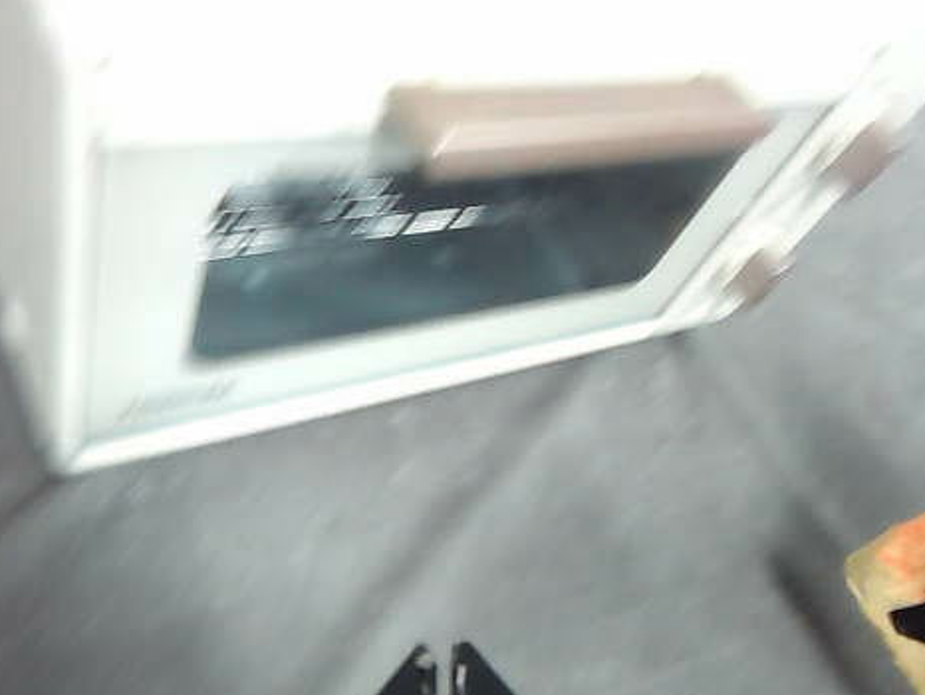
| lens-to-beige bar handle distance (millimeters) | 239 |
| object width the beige bar handle (millimeters) | 23 |
